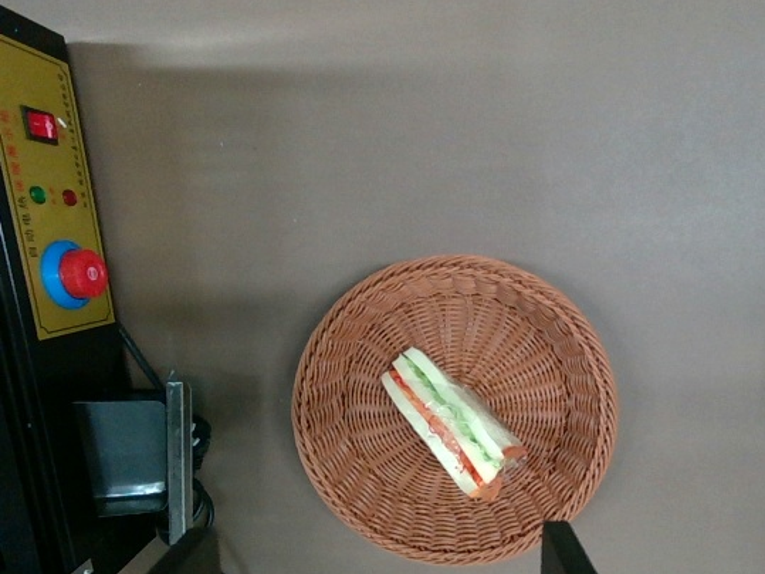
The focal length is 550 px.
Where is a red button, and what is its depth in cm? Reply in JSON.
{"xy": [71, 274], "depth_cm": 45.2}
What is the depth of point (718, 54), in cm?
48.1
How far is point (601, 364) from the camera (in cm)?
48.0
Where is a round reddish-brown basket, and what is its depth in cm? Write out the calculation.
Location: (355, 479)
Edges: (291, 410), (616, 410)
Size in pixels = 616 - 291 = 325 px
Real size ≈ 29.1 cm
Depth = focal length · real size / size in pixels = 550 · 29.1 / 325 = 49.2 cm
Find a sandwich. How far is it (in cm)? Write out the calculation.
Location: (453, 419)
Edges: (427, 444), (476, 398)
Size in pixels = √((476 - 427)² + (444 - 398)²) = 67 px
Real size ≈ 5.8 cm
Depth = focal length · real size / size in pixels = 550 · 5.8 / 67 = 47.6 cm
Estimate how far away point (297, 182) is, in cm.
51.3
